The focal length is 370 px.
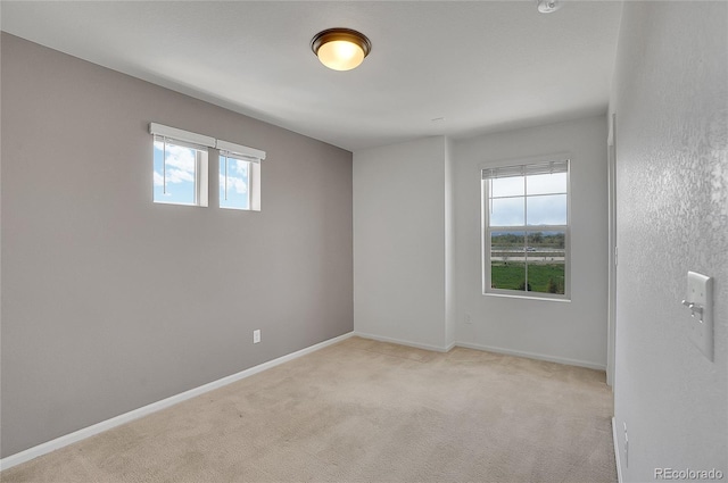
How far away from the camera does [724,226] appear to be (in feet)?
1.82

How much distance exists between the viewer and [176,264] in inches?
122

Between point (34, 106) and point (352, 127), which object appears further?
point (352, 127)

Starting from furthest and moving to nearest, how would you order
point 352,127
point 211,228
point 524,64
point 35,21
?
point 352,127 > point 211,228 > point 524,64 > point 35,21

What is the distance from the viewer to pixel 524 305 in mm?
4156

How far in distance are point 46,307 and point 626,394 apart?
340 centimetres

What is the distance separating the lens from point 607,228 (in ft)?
11.7

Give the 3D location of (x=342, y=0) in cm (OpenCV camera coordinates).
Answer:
(-11, -127, 193)

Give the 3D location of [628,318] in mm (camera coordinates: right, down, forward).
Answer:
(1248, 365, 1735)

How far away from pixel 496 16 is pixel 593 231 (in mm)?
2605

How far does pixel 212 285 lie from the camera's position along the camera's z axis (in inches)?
133

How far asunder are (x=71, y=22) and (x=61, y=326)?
1886 mm

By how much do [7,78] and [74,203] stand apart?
0.80m

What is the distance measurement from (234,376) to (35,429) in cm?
148

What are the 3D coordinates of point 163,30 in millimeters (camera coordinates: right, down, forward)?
(-1201, -1266, 2199)

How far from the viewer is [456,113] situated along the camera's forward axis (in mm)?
3623

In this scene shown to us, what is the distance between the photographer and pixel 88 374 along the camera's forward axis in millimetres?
2555

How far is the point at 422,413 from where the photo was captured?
284cm

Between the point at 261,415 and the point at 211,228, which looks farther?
the point at 211,228

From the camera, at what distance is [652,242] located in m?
1.15

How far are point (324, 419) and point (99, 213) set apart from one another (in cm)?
221

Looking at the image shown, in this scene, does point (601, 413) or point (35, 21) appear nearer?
point (35, 21)

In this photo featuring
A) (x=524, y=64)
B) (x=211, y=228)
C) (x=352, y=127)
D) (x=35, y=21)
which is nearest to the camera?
(x=35, y=21)
